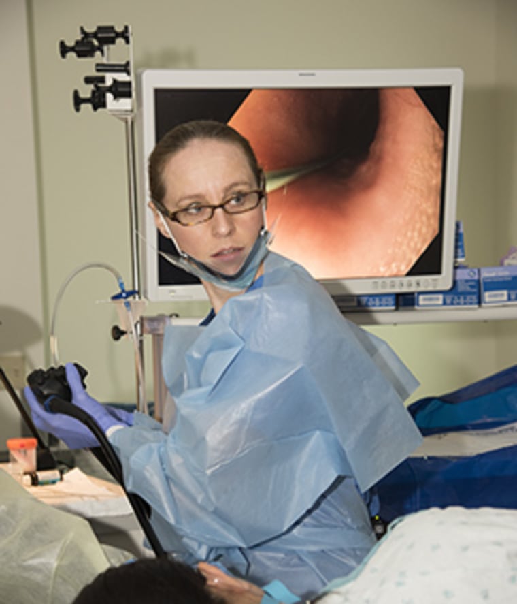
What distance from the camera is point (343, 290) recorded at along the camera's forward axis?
6.27 feet

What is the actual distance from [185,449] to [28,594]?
1.00 ft

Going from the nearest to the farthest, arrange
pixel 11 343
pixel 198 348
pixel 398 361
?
1. pixel 198 348
2. pixel 398 361
3. pixel 11 343

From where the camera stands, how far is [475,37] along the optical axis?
3025mm

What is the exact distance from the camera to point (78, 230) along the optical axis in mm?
2807

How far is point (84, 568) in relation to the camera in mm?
1146

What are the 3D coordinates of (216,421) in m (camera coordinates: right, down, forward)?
(-0.06, 0.17, 1.12)

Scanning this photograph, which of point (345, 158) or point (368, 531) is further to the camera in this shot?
point (345, 158)

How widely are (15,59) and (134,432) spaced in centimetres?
183

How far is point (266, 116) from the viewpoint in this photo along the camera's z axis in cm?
184

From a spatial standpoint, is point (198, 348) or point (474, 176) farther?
point (474, 176)

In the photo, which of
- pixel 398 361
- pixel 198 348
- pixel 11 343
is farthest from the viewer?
pixel 11 343

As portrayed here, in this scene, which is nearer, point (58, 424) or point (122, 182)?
point (58, 424)

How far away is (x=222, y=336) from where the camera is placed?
1178mm

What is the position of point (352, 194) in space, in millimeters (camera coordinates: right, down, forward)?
(234, -267, 1919)

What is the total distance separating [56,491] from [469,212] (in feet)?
6.79

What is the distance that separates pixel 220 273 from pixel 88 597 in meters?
0.74

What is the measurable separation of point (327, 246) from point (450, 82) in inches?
19.7

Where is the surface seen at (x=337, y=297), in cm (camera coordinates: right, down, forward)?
(20, -1, 190)

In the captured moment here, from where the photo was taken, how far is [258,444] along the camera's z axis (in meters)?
1.13

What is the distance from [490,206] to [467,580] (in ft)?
8.09

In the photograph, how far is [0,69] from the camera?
2625 mm

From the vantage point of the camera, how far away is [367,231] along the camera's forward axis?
6.34 feet
